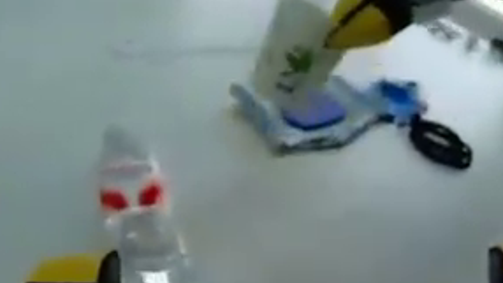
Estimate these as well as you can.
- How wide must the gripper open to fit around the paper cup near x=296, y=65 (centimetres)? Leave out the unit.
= 5.8
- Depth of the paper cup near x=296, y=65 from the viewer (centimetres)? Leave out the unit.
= 28.5
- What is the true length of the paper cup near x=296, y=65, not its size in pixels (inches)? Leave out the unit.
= 3.3
